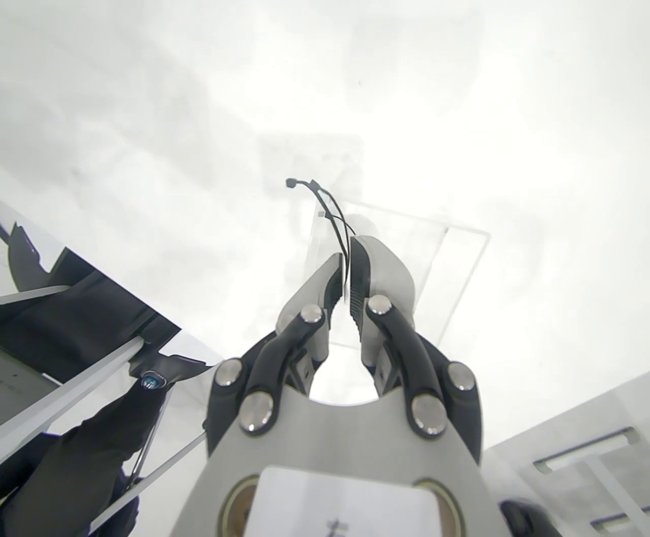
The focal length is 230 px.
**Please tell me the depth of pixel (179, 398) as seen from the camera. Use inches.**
Approximately 46.9 inches.

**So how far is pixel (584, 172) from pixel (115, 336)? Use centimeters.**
About 82.8 centimeters, straight-line.

